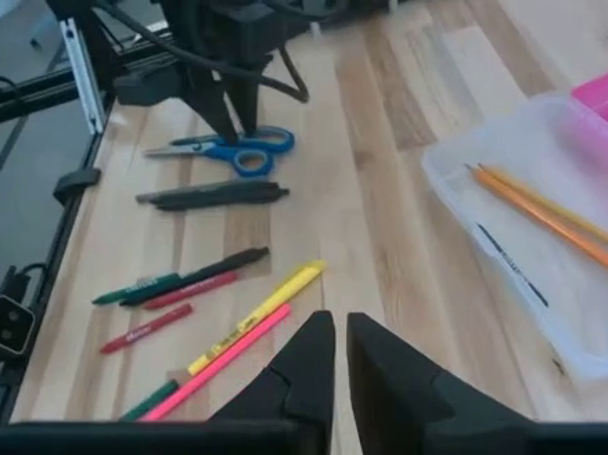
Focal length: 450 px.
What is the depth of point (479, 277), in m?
0.34
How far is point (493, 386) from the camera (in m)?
0.29
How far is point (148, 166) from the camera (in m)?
0.53
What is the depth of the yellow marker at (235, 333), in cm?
35.6
